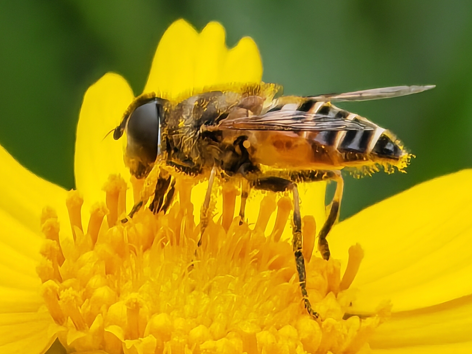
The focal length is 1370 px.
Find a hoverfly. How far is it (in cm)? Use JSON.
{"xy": [258, 146], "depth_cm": 5.0}
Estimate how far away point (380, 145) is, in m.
0.047
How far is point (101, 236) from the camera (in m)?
0.048
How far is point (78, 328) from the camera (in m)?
0.045
